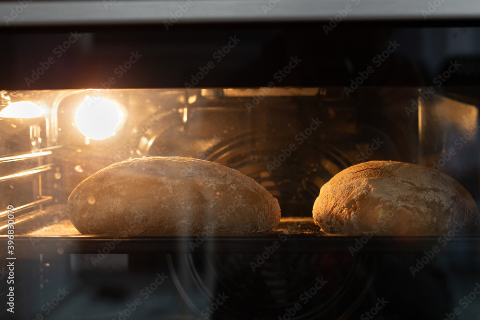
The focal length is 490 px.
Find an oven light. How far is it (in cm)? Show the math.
Location: (97, 118)
Edges: (77, 110), (116, 126)
Apparent size = sqrt((116 - 77)^2 + (126 - 110)^2) = 42 px
Real size: about 5.2 cm
Depth = focal length * real size / apparent size = 490 * 5.2 / 42 = 60.7 cm
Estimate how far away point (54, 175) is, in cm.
59.1
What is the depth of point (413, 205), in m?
0.463
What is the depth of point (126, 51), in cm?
39.6
